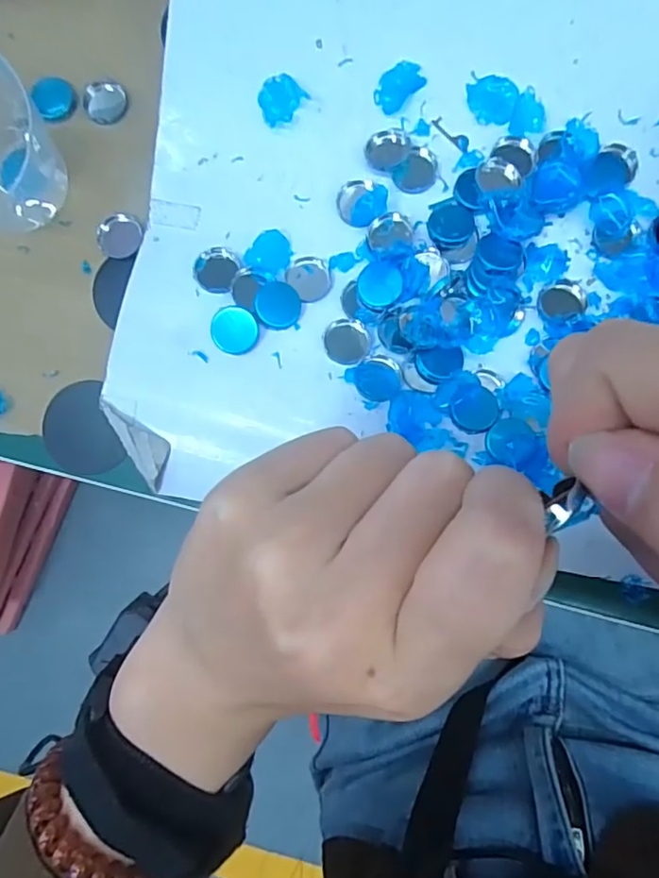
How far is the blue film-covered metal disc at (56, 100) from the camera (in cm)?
24.0
